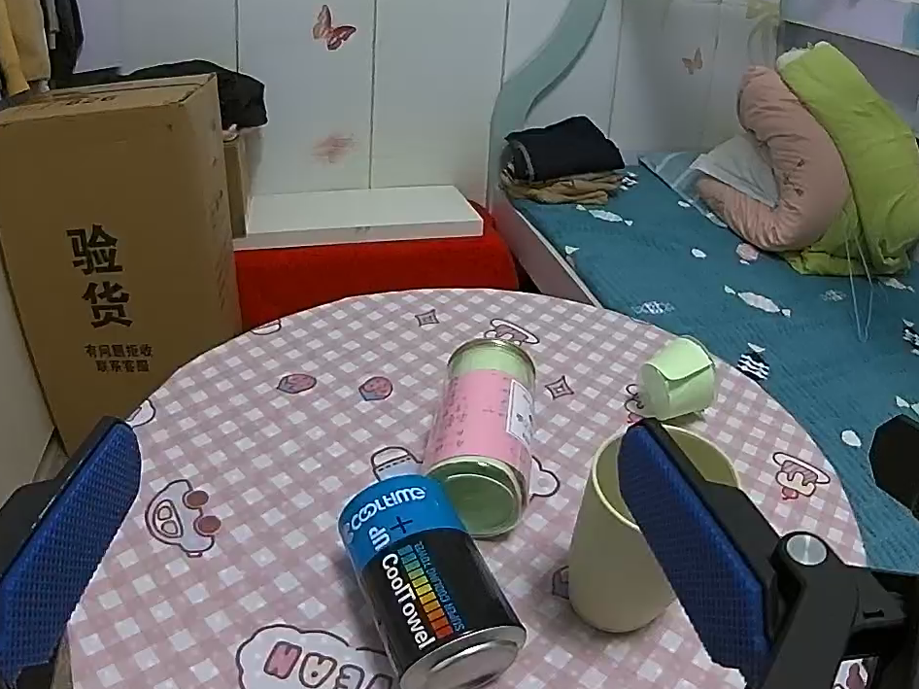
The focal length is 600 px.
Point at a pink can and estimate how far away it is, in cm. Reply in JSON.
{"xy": [480, 459], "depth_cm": 32.8}
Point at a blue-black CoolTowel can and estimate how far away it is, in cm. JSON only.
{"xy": [448, 626], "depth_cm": 23.1}
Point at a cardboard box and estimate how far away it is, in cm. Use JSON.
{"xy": [102, 183], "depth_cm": 102.9}
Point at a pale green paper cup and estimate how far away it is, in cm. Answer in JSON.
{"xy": [679, 376], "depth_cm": 41.3}
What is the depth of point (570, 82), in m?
1.81
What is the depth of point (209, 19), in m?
1.60
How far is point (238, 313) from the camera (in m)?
1.47
